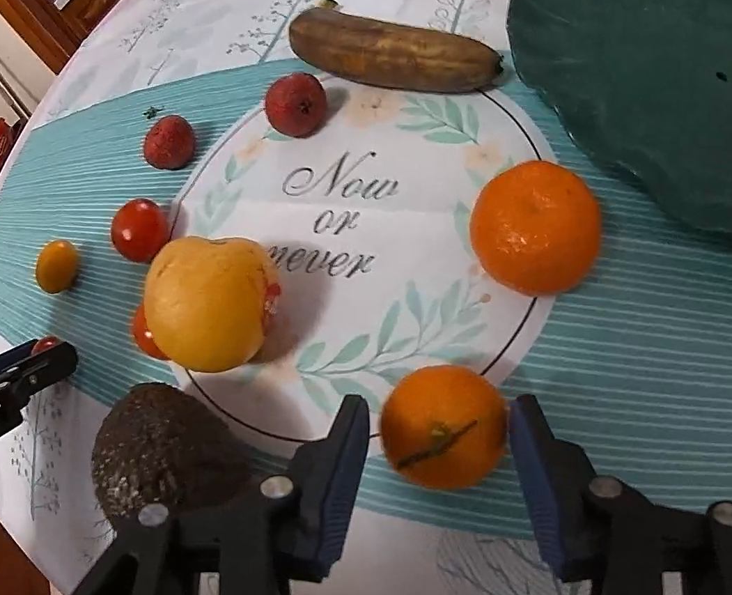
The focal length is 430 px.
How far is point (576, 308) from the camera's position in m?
0.14

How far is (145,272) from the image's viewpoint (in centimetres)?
21.5

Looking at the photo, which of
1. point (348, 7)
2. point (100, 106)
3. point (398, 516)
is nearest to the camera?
point (398, 516)

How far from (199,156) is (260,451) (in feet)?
0.56

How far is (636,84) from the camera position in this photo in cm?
15.6

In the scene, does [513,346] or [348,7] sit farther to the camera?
[348,7]

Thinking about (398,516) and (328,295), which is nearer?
(398,516)

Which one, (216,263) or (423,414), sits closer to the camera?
(423,414)

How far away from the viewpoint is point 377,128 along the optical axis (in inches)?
7.78

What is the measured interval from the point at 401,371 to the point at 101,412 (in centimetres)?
17.1

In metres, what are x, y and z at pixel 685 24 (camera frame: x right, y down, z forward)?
(0.179, -0.166, 0.159)

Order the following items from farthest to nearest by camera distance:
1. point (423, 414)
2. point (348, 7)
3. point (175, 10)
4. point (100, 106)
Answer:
point (175, 10) → point (100, 106) → point (348, 7) → point (423, 414)

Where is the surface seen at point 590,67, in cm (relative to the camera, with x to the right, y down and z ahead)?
(10.5, -11.3, 16.4)

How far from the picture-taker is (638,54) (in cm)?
16.1

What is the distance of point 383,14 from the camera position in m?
0.23

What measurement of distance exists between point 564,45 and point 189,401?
230mm

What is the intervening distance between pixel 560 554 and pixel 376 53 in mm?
206

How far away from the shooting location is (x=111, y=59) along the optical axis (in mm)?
365

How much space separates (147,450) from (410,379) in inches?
3.42

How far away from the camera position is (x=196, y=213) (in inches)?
8.52

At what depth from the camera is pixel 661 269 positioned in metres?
0.14

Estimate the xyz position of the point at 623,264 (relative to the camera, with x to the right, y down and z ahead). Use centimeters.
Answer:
(9.7, -1.3, 14.1)

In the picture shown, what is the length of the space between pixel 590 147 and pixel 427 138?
7.7 cm
